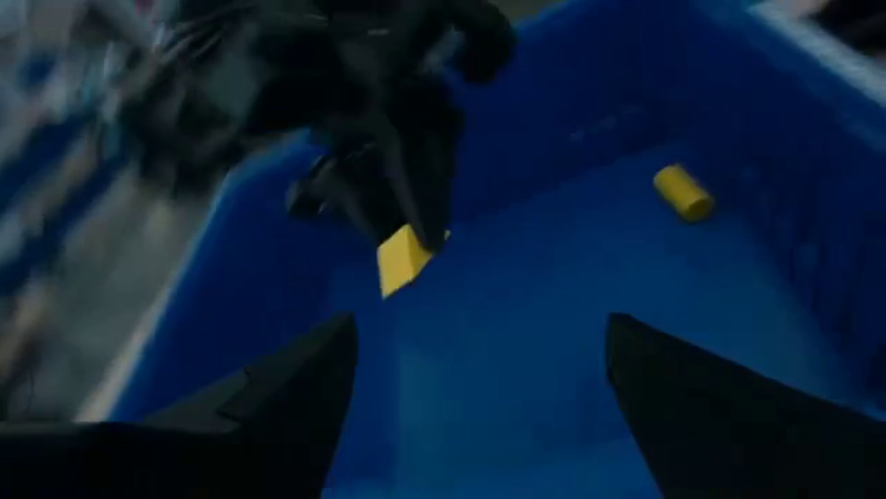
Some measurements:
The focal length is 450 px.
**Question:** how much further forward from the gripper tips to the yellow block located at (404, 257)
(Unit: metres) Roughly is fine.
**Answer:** About 0.13 metres, forward only.

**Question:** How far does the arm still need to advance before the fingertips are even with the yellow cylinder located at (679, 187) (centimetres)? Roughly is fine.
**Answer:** Around 35 centimetres to go.

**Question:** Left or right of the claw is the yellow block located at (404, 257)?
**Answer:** Should be left.

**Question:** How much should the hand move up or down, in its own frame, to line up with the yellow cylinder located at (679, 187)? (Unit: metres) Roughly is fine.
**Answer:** Shift 0.04 metres down.

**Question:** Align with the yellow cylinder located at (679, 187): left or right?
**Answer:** I'd say right.

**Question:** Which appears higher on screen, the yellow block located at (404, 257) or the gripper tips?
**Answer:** In the photo, the yellow block located at (404, 257) appears higher than the gripper tips.

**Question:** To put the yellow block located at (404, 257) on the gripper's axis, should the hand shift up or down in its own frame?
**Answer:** Go down.

